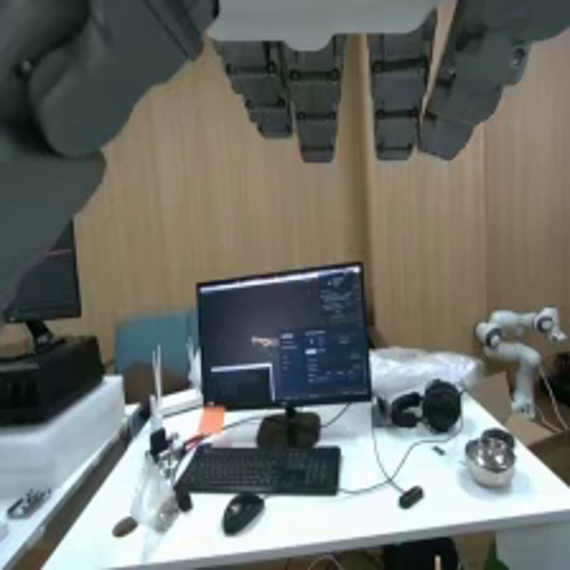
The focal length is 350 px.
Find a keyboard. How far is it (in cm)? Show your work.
Location: (260, 469)
Endpoints: (184, 470), (339, 470)
Apparent size = 339 − 184 = 155 px
Actual size ≈ 44.5 cm
Depth = focal length × actual size ÷ apparent size = 350 × 44.5 ÷ 155 = 100.5 cm
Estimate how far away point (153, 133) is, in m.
2.762
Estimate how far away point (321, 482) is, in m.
0.899
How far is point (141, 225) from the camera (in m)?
2.835
